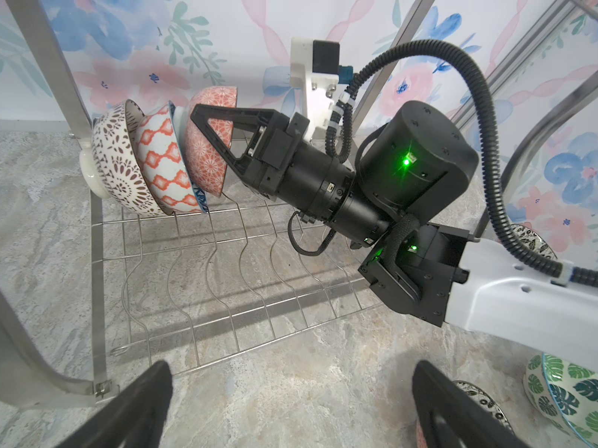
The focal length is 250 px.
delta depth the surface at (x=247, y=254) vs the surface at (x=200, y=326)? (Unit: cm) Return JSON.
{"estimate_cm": 6.2}
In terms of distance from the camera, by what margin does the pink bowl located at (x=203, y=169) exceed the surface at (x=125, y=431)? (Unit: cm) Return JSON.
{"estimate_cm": 18.4}
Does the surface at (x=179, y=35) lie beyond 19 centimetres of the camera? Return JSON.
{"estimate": true}
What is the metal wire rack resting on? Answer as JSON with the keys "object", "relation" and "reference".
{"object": "metal wire rack", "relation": "on", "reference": "grey marbled surface"}
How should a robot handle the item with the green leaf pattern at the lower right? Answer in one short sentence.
Grip it gently by the rim and set it down softly, as it could chip or break.
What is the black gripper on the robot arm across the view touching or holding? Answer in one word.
Bowl
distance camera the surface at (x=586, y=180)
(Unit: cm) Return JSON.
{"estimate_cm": 52.8}
